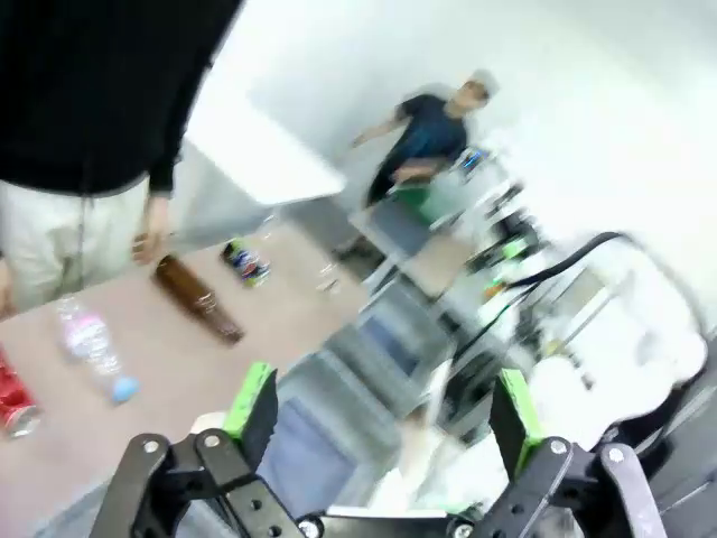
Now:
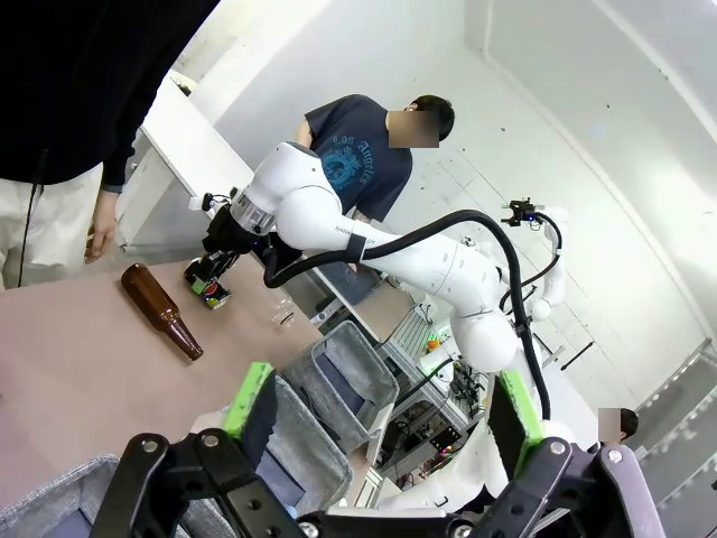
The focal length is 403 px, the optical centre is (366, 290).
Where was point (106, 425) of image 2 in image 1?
[148, 420]
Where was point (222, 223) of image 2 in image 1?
moved
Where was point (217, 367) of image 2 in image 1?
[261, 345]
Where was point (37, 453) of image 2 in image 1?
[79, 458]
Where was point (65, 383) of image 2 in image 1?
[104, 385]
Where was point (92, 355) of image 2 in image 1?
[130, 353]
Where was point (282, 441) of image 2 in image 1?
[330, 414]
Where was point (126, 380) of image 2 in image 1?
[166, 372]
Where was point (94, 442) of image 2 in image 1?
hidden
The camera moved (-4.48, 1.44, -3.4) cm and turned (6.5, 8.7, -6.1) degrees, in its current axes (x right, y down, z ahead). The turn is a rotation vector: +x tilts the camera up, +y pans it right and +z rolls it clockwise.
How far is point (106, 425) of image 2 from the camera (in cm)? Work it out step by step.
Match in image 1: (148, 420)
Lens distortion: too large to triangulate
Depth by eye ≈ 46.0 cm
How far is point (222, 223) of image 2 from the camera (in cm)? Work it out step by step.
Match in image 1: it moved, so can't triangulate
Depth by eye ≈ 73.5 cm
